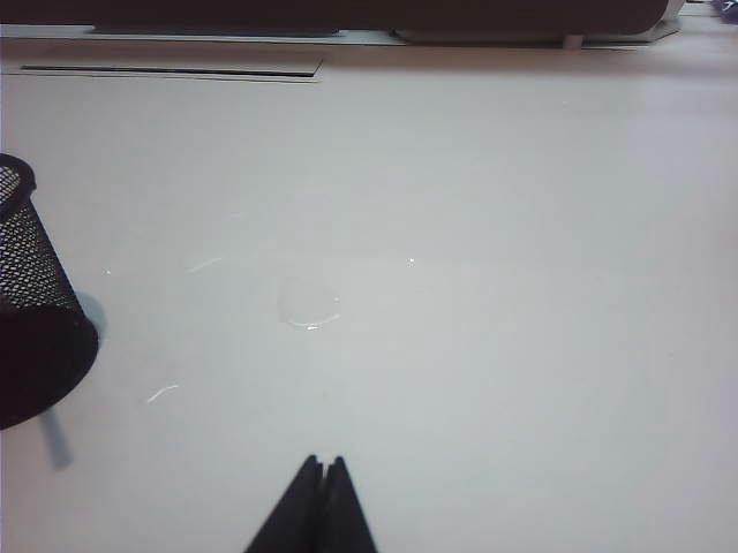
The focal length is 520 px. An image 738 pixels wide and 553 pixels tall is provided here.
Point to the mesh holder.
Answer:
[29,311]

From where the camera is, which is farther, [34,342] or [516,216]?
[516,216]

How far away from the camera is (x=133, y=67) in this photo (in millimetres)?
656

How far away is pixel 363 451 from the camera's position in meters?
0.232

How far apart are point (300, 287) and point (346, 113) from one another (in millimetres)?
277

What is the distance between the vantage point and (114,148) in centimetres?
47.6

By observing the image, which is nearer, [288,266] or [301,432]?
[301,432]

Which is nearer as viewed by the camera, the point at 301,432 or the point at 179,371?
the point at 301,432

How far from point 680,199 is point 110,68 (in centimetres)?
64.7

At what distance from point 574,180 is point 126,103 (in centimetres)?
46.2

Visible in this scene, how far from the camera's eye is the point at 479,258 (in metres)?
0.342

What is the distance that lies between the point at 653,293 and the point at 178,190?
13.57 inches

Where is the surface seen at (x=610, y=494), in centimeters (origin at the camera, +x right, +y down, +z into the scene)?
(9.6, 9.0, 21.6)

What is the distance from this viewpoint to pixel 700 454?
0.752 ft

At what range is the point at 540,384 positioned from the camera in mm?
260

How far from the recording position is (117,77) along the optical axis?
0.625 metres

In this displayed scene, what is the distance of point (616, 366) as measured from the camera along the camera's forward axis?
0.269 m

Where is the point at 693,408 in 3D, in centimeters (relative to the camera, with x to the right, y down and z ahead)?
(15.0, 6.3, 24.9)
